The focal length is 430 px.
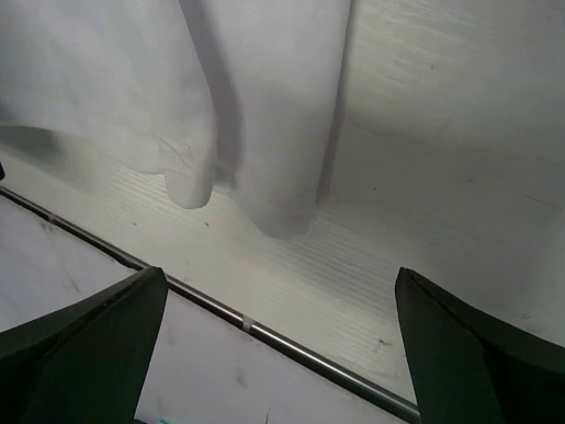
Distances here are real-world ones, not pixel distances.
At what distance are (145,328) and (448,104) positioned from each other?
0.367 feet

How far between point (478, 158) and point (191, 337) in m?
0.25

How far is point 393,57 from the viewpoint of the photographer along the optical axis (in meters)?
0.12

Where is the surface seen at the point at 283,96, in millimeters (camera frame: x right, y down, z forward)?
(0, -40, 152)

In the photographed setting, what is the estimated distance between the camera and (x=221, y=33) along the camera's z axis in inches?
5.84

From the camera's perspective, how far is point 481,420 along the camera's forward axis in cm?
7.9

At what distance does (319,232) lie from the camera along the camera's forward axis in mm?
186

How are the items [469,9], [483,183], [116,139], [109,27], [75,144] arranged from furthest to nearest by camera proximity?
1. [75,144]
2. [116,139]
3. [109,27]
4. [483,183]
5. [469,9]

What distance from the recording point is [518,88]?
0.11m

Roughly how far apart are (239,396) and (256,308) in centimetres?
13.9

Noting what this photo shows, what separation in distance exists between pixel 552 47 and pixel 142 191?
193 mm

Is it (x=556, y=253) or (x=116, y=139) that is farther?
(x=116, y=139)

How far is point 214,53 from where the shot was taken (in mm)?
155

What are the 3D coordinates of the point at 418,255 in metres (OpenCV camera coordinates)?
(0.054, 0.017, 0.167)

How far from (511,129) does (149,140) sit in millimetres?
151

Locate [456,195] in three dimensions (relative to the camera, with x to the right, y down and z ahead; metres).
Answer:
(0.059, -0.006, 0.142)

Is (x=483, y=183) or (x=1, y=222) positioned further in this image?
(x=1, y=222)

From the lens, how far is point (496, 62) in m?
0.11

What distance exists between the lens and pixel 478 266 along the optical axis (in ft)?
0.51

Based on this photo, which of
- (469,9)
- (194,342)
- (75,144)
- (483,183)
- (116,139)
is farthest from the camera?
(194,342)

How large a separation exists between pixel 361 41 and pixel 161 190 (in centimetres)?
13.4

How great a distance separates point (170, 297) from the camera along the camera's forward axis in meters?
0.29

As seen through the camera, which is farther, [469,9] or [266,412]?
[266,412]
